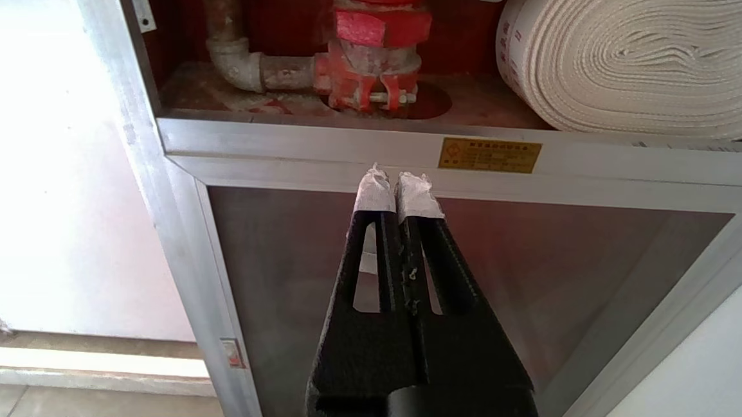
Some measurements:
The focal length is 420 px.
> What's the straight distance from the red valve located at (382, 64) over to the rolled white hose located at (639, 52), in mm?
approx 226 millimeters
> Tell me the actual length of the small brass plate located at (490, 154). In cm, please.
9.0 centimeters, roughly.
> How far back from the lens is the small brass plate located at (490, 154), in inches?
That's 15.3 inches.
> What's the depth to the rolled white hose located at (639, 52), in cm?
The depth is 36.6 centimeters.
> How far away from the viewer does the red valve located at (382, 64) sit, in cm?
It's roughly 38.9 centimeters from the lens.
